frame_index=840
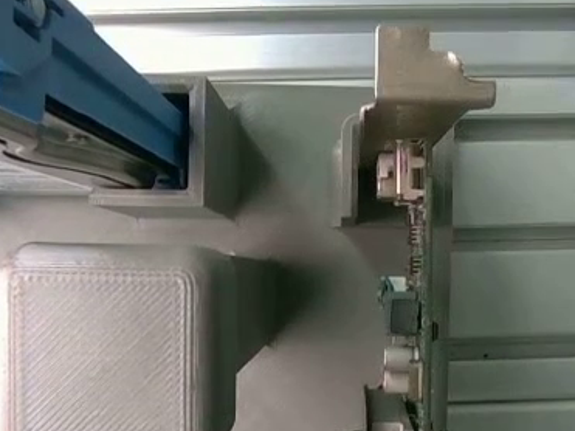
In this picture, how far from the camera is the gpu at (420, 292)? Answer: 14.9 centimetres
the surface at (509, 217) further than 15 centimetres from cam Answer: yes
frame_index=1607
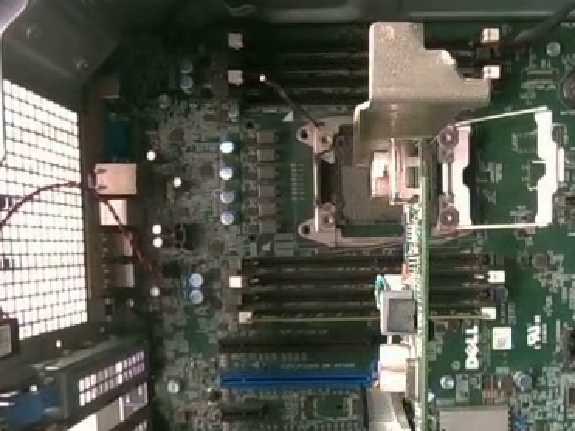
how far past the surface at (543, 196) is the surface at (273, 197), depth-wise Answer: 6.3 centimetres
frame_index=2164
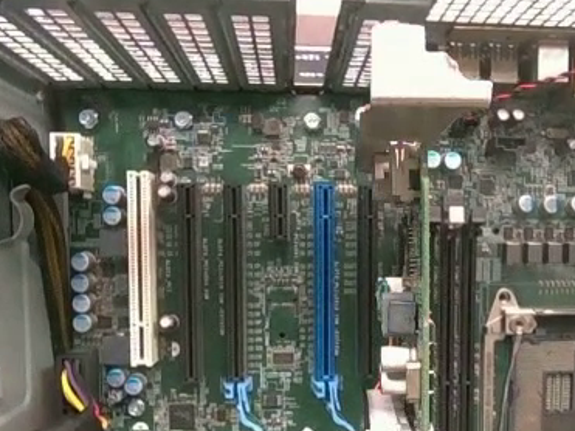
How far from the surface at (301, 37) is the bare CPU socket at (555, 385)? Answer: 20.1 centimetres
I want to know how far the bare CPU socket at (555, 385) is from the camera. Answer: 28.1 centimetres
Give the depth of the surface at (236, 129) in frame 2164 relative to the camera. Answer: 29.1 centimetres
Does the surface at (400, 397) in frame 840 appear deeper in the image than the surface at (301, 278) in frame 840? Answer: no
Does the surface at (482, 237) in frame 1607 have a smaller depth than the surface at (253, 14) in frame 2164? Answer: no
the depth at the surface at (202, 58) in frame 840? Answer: 23.1 centimetres
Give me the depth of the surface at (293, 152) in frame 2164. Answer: 29.0 centimetres
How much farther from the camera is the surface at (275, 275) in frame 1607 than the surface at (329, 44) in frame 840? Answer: 13.6 centimetres
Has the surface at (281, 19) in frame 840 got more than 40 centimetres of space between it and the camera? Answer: no
